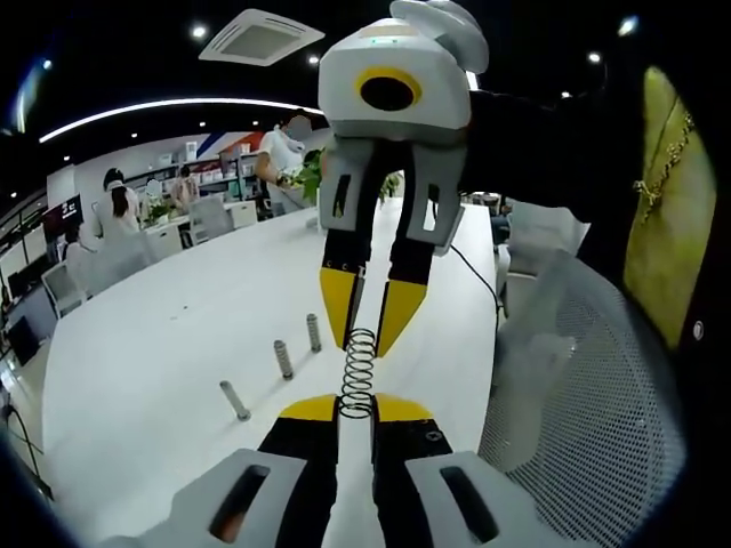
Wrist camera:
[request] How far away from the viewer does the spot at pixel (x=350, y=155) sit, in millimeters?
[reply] The range from the camera to the spot at pixel (x=350, y=155) is 129 mm.
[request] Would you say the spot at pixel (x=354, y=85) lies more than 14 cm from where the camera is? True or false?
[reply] False
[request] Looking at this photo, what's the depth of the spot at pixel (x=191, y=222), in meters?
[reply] The z-distance from the camera to the spot at pixel (x=191, y=222) is 2.310 m.
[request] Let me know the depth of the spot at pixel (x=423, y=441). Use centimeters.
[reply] The camera sees the spot at pixel (x=423, y=441) at a depth of 6.5 cm.
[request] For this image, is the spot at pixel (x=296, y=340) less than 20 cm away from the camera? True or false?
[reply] False
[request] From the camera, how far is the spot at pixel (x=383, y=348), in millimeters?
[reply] Along the camera's viewing axis, the spot at pixel (x=383, y=348) is 131 mm out.
